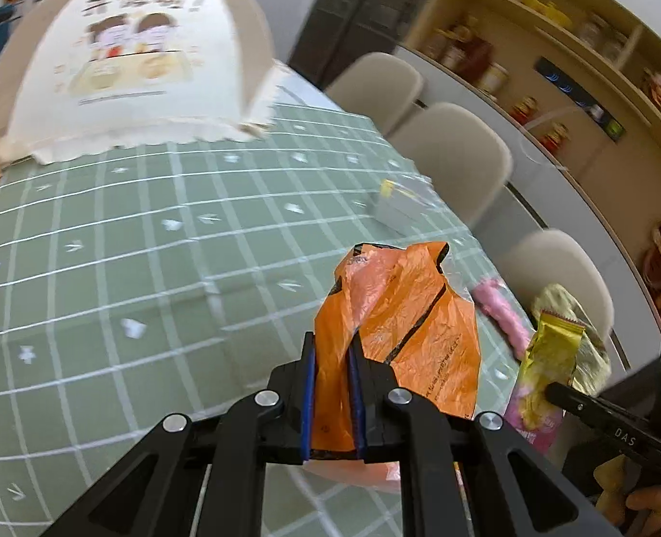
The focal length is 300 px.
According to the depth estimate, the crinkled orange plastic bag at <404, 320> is 123 millimeters from the camera.
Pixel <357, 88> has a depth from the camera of 1136 millimeters.
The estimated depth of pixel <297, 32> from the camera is 1492 millimeters.
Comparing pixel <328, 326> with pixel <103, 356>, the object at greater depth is pixel <103, 356>.
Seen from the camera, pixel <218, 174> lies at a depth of 309 millimeters.
